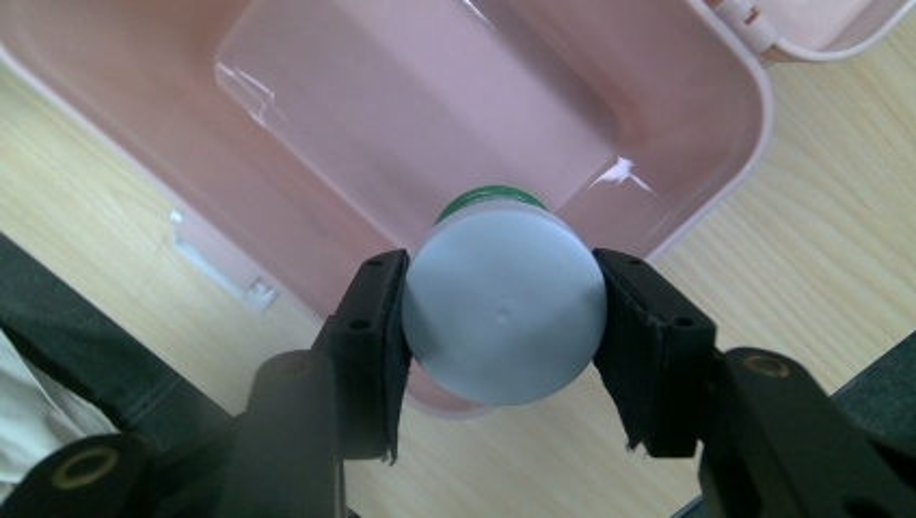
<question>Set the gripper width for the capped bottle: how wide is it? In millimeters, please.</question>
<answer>39 mm</answer>
